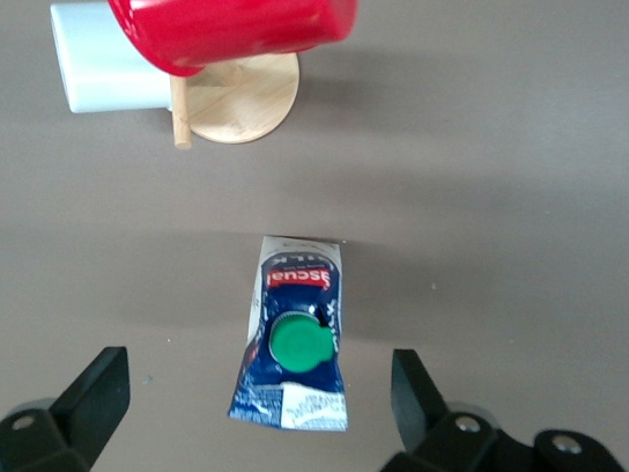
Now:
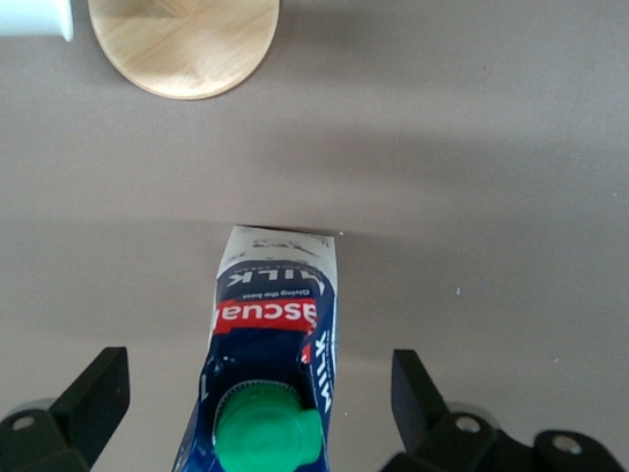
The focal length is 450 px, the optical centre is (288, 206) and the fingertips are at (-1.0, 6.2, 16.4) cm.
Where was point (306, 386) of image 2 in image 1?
[324, 317]
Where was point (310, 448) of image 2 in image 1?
[326, 350]
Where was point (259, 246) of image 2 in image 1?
[287, 246]
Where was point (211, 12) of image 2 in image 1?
[251, 82]
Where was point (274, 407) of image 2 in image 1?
[305, 325]
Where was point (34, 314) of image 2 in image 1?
[108, 304]
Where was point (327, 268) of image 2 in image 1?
[334, 264]
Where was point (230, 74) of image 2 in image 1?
[264, 125]
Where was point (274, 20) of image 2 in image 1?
[295, 87]
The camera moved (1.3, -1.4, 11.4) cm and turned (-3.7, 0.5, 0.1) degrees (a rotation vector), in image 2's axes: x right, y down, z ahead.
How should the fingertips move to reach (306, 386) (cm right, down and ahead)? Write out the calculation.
In image 1: (324, 317)
Lens distortion: small
Corrected for the turn = (324, 317) rotated by (3.7, -0.5, -0.1) degrees = (320, 286)
Parallax in y = 286 - 386 = -100 px
Pixels from centre = 286 - 206 = 80 px
Depth = (focal length * move down - pixels from centre * move ahead) / parallax = (450 * (-1.4) - 80 * 11.4) / (-100) = (-630 - 912) / (-100) = -1542 / (-100) = 15.4 cm
Right of the camera = (x - centre x) * depth / focal length = (306 - 288) * 15.4 / 450 = 0.6 cm
Down from the camera = (y - centre y) * depth / focal length = (386 - 206) * 15.4 / 450 = 6.2 cm
From the fingertips = (right, down, depth) - fingertips = (0.6, 6.2, 15.4) - (-1.0, 6.2, 16.4) = (1.6, 0.0, -1.0) cm
Between the fingers? yes
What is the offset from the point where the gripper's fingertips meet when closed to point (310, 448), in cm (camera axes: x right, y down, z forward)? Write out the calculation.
In image 1: (326, 350)
Lens distortion: small
Corrected for the turn = (326, 350) rotated by (3.7, -0.5, -0.1) degrees = (322, 318)
Parallax in y = 318 - 448 = -130 px
Pixels from centre = 318 - 206 = 112 px
Depth = (focal length * move down - pixels from centre * move ahead) / parallax = (450 * (-1.4) - 112 * 11.4) / (-130) = (-630 - 1276.8) / (-130) = -1906.8 / (-130) = 14.7 cm
Right of the camera = (x - centre x) * depth / focal length = (310 - 288) * 14.7 / 450 = 0.7 cm
Down from the camera = (y - centre y) * depth / focal length = (448 - 206) * 14.7 / 450 = 7.9 cm
From the fingertips = (right, down, depth) - fingertips = (0.7, 7.9, 14.7) - (-1.0, 6.2, 16.4) = (1.7, 1.7, -1.7) cm
Between the fingers? maybe
